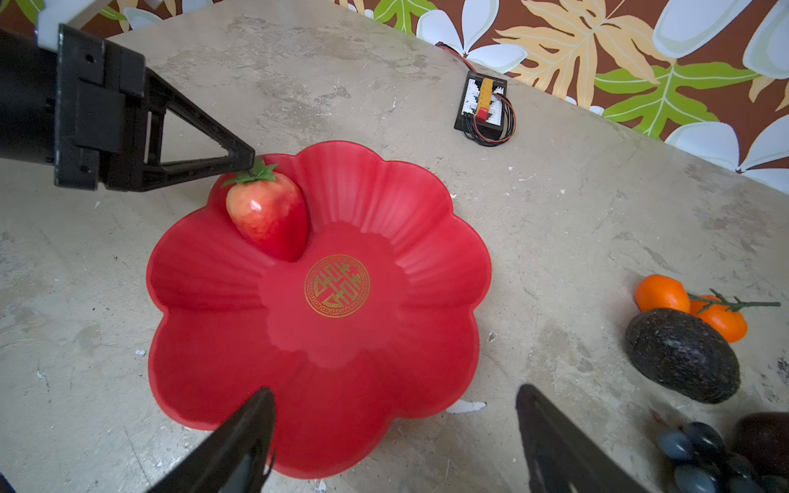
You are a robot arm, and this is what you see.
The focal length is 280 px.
Vertical direction of the fruit bowl seen at x=384, y=362 from the strawberry seen at x=269, y=214 in the frame: down
To avoid the strawberry seen at x=269, y=214, the gripper should sidestep right.
